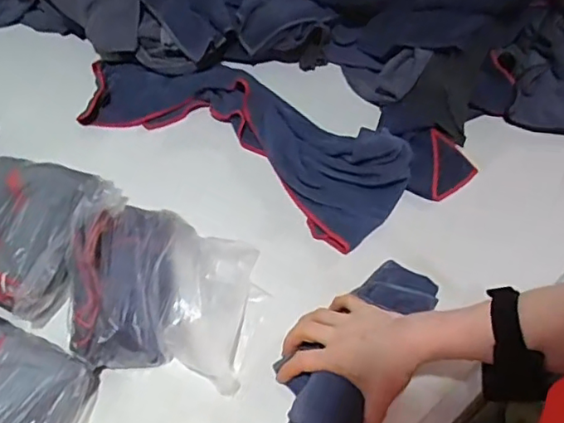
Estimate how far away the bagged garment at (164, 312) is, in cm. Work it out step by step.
Endpoints: (70, 269), (248, 295)
Actual size ≈ 19.3 cm
Size in the image = √((248 - 70)² + (295 - 269)²) = 180 px
Focal length ≈ 560 px
Distance from the camera = focal length · actual size / size in the image = 560 · 19.3 / 180 = 60.0 cm
